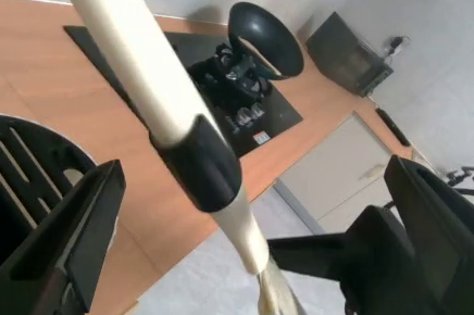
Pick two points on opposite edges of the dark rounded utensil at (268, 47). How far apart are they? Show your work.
Real size ≈ 26.3 cm
Endpoints: (230, 9), (296, 75)
Apparent size = sqrt((296 - 230)^2 + (75 - 9)^2) = 93 px
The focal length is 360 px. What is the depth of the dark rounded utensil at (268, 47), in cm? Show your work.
Depth = focal length * real size / apparent size = 360 * 26.3 / 93 = 101.8 cm
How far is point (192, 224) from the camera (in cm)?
61.7
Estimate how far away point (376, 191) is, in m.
1.90
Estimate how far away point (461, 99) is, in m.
1.85
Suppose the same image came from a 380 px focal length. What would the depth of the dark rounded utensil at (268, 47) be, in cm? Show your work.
Depth = focal length * real size / apparent size = 380 * 26.3 / 93 = 107.5 cm
